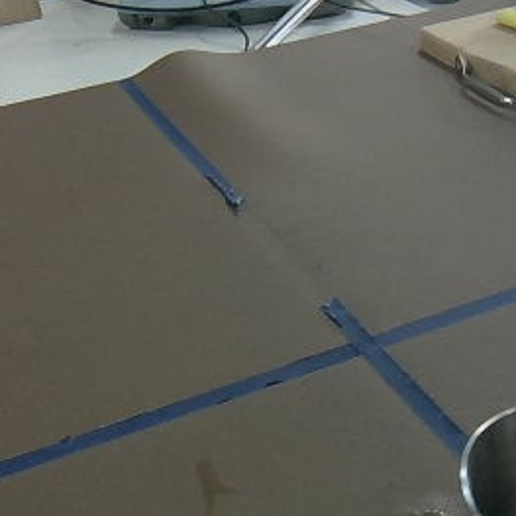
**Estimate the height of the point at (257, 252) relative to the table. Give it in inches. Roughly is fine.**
Measured up from the table, the point at (257, 252) is at 0 inches.

